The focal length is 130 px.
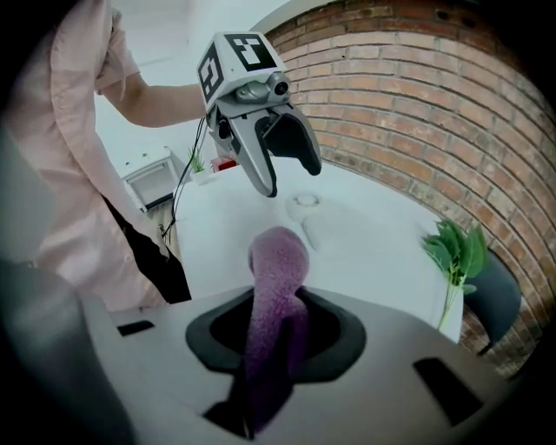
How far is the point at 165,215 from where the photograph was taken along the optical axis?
1424mm

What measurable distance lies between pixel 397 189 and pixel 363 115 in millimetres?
278

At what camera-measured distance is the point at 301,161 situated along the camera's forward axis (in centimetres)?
18.9

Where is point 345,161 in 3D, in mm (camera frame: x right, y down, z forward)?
(263, -237, 470)

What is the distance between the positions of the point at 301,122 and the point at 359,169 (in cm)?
39.8

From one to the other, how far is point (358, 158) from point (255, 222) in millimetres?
447

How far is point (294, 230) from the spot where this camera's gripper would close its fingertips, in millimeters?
141

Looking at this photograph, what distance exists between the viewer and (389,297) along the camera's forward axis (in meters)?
0.13

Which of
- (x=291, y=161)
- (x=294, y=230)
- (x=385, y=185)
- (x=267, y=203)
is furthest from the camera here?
(x=291, y=161)

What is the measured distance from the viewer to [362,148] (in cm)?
39.1

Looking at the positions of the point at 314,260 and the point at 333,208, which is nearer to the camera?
the point at 314,260

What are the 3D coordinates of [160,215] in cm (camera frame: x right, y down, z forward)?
(-164.6, -5.7, 143.3)

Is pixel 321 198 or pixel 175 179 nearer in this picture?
pixel 321 198

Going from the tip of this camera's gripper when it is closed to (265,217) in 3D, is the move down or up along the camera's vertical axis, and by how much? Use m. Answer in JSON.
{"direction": "up", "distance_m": 0.058}

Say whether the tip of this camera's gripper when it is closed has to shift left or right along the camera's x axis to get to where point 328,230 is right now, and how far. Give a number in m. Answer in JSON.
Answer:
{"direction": "right", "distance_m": 0.100}

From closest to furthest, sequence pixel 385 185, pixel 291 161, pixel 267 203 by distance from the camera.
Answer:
pixel 267 203 → pixel 385 185 → pixel 291 161

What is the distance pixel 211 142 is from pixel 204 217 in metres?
2.08

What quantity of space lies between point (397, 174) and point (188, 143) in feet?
7.92

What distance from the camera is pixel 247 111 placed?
11.5cm

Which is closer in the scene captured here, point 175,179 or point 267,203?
point 267,203

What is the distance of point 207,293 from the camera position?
0.493 ft

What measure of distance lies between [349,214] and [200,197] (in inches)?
15.54

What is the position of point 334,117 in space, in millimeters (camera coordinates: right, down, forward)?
(213, -396, 409)

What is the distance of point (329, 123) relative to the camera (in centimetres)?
43.8

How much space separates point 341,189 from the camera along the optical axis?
14.33 inches

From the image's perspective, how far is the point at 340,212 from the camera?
0.28 metres

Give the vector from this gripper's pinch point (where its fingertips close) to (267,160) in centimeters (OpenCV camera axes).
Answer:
(-0.7, -11.7, 2.5)
